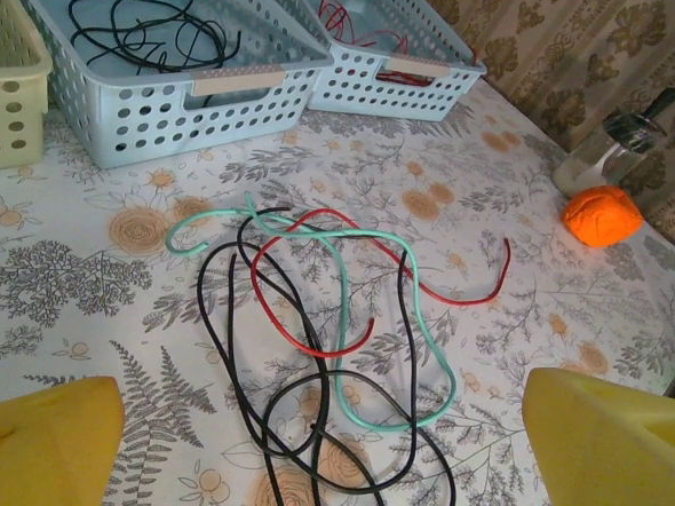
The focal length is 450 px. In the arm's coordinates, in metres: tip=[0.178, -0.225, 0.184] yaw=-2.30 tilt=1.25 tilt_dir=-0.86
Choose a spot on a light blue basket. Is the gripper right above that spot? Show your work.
Light blue basket: pixel (130, 119)
Where the gripper would land: below the picture
Offset right in the picture ≈ -0.094 m
Offset up in the picture ≈ 0.224 m
Picture right, in the arm's axes = (cos(yaw), sin(yaw)) = (cos(-2.30), sin(-2.30)) = (-0.666, -0.746)
Picture up, in the arm's axes = (-sin(yaw), cos(yaw)) = (0.746, -0.666)
Move = offset right × picture right + offset up × picture up = -0.094 × (-0.666, -0.746) + 0.224 × (0.746, -0.666) = (0.230, -0.079) m
New position = tip + move = (0.178, -0.225) + (0.230, -0.079) = (0.408, -0.304) m
Length of the move = √(0.230² + (-0.079)²) = 0.243 m
Lined up (within 0.02 m)? 0.243 ≥ 0.02, so no
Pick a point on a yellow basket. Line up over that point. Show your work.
Yellow basket: pixel (4, 116)
Where the gripper would land: below the picture
Offset right in the picture ≈ -0.160 m
Offset up in the picture ≈ 0.195 m
Picture right, in the arm's axes = (cos(yaw), sin(yaw)) = (cos(-2.30), sin(-2.30)) = (-0.666, -0.746)
Picture up, in the arm's axes = (-sin(yaw), cos(yaw)) = (0.746, -0.666)
Move = offset right × picture right + offset up × picture up = -0.160 × (-0.666, -0.746) + 0.195 × (0.746, -0.666) = (0.252, -0.011) m
New position = tip + move = (0.178, -0.225) + (0.252, -0.011) = (0.430, -0.236) m
Length of the move = √(0.252² + (-0.011)²) = 0.252 m
Lined up to begin with (within 0.02 m)? 0.252 ≥ 0.02, so no
